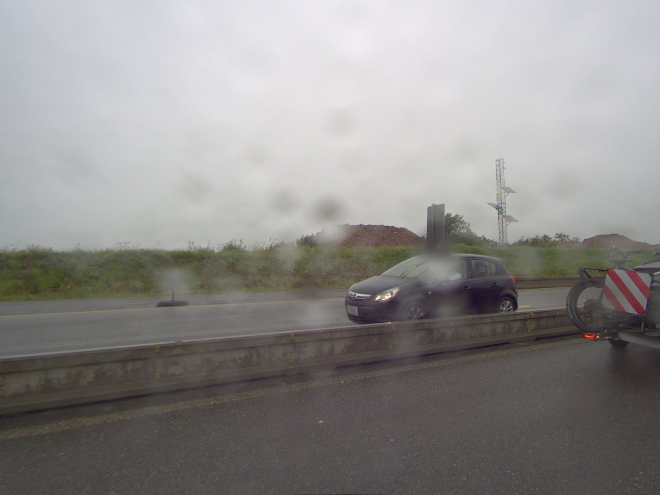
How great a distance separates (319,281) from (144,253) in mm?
8466

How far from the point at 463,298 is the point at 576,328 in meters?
3.11

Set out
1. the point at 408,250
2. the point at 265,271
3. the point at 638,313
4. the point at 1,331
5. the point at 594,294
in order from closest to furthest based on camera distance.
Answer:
the point at 638,313
the point at 594,294
the point at 1,331
the point at 265,271
the point at 408,250

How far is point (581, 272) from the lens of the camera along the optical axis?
16.3 feet

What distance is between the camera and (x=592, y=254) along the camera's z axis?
195 inches

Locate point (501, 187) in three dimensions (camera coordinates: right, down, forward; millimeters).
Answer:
(19715, -6574, 45951)

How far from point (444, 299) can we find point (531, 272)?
2710 mm

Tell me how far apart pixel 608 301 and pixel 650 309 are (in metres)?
0.41

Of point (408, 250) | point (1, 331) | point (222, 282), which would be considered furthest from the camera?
point (408, 250)

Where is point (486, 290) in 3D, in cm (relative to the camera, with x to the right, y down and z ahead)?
(213, 56, 544)

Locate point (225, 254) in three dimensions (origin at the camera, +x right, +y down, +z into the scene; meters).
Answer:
(-5.47, 0.35, 21.66)

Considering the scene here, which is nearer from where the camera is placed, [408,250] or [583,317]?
[583,317]

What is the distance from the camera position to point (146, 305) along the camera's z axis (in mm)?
10557

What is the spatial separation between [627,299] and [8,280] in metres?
18.9

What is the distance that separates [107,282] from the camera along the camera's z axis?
1731 cm

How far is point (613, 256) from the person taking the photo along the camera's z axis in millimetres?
4800

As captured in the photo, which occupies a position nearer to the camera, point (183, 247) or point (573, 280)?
point (573, 280)

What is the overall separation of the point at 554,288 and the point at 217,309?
7.53m

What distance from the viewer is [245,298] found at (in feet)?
39.8

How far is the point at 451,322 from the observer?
6.17 metres

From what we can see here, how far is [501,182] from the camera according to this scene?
46151mm

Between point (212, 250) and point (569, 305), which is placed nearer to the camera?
point (569, 305)

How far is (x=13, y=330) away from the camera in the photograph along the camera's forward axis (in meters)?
7.39
